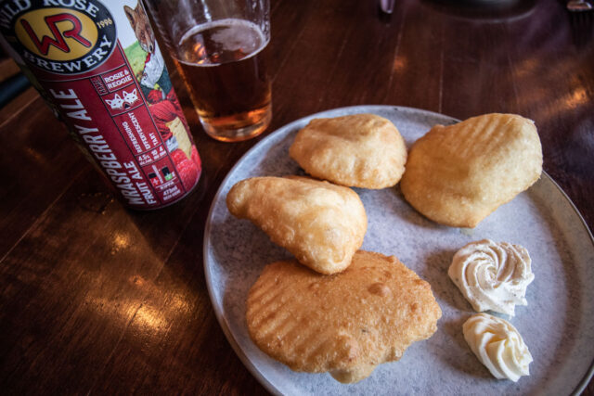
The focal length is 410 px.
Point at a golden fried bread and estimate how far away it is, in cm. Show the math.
Location: (341, 315)
Opposite edges: (246, 319), (439, 310)
Apparent span = sqrt((439 - 246)^2 + (319 - 310)^2) = 193 px
True span ≈ 10.1 cm
Depth = focal length * true span / apparent span = 410 * 10.1 / 193 = 21.5 cm
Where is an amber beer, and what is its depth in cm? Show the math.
Location: (227, 77)
Opposite edges: (213, 22), (243, 139)
Apparent span = sqrt((243 - 213)^2 + (139 - 22)^2) = 121 px
True span ≈ 8.9 cm
Depth = focal length * true span / apparent span = 410 * 8.9 / 121 = 30.2 cm
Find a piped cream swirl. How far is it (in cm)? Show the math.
Location: (492, 275)
Opposite edges: (452, 261), (526, 287)
Apparent span = sqrt((526 - 452)^2 + (287 - 261)^2) = 78 px
True span ≈ 4.7 cm
Depth = focal length * true span / apparent span = 410 * 4.7 / 78 = 24.7 cm
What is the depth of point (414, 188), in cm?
28.6
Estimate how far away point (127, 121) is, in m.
0.232
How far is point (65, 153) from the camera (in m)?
0.344
